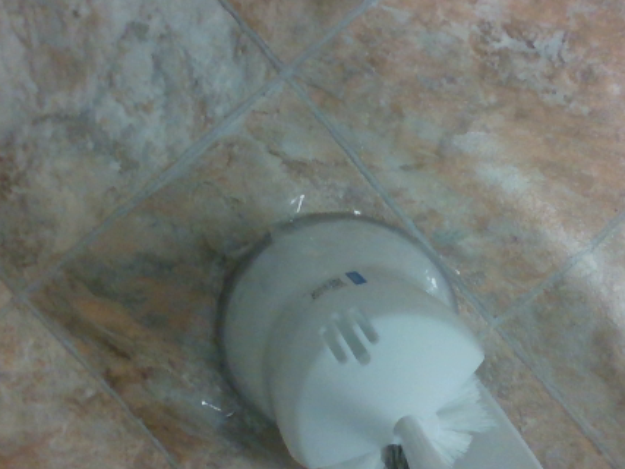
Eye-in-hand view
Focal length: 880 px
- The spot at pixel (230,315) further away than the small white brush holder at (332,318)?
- Yep.
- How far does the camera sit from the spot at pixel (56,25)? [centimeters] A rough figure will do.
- About 50 centimeters.
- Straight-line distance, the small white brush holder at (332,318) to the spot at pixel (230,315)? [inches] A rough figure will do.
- About 6 inches.
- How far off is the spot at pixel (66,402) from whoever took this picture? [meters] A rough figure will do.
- About 0.52 meters.
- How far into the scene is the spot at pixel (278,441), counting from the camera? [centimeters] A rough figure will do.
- About 54 centimeters.
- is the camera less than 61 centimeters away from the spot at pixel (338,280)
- Yep.
